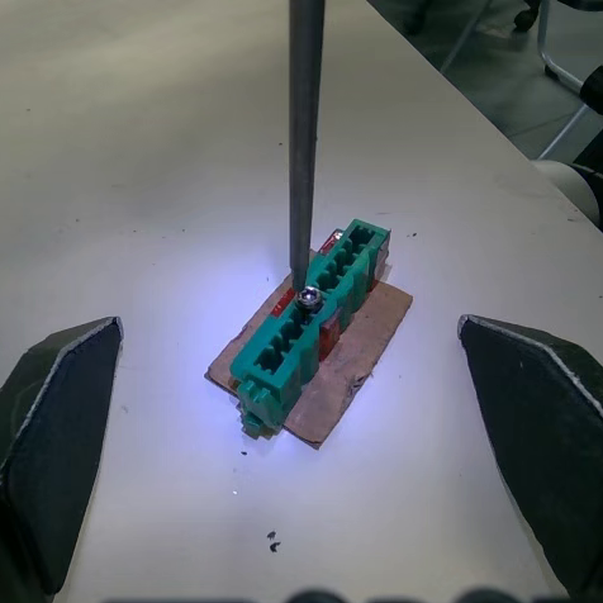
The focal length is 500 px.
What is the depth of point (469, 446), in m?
0.094
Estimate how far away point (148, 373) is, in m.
0.108
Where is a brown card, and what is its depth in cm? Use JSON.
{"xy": [345, 370], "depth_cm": 10.3}
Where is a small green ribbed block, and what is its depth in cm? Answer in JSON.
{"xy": [276, 361], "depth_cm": 9.5}
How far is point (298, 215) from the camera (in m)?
0.086
